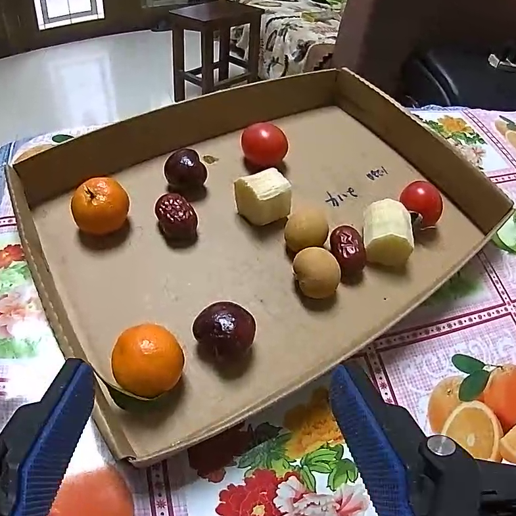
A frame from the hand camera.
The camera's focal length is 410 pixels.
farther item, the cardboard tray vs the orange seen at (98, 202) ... the cardboard tray
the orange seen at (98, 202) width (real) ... 3.6 centimetres
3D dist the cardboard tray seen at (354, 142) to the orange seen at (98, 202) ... 21.8 centimetres
